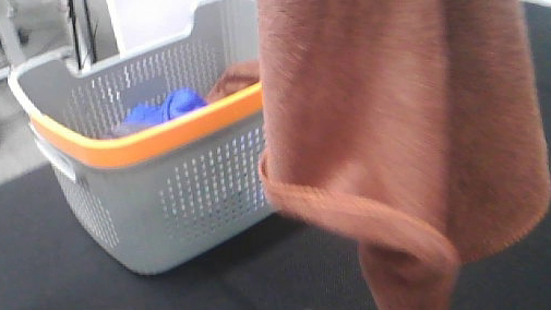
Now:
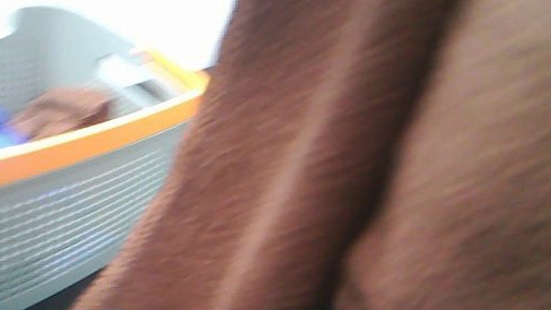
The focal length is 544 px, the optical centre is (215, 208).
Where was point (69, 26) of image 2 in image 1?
[235, 9]
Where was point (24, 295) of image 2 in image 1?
[238, 219]
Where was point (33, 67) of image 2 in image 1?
[213, 50]
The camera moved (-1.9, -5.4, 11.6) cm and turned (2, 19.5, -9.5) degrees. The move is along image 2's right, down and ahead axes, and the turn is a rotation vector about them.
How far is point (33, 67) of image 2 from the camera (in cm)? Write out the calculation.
Same point in image 1: (213, 50)
Lens distortion: small
Without the rotation = (213, 50) rotated by (-2, -19.5, 9.5) degrees = (49, 49)
Disparity in y = 49 - 67 = -18 px
Pixels from centre = 49 - 208 = -159 px
Depth = (focal length * move down - pixels from centre * move ahead) / disparity = (544 * (-5.4) - (-159) * 11.6) / (-18) = (-2937.6 - (-1844.4)) / (-18) = -1093.2 / (-18) = 60.7 cm
